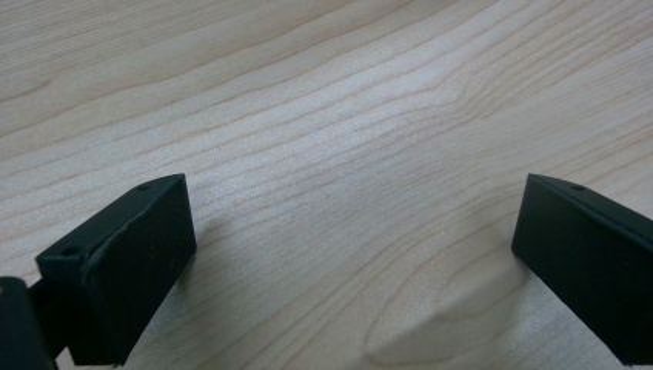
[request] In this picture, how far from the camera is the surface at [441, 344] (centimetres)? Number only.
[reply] 9.3
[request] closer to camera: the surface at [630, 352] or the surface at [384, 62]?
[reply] surface at [630, 352]
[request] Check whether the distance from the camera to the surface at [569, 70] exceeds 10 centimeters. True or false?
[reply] True
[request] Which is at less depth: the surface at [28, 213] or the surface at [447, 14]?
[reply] surface at [28, 213]
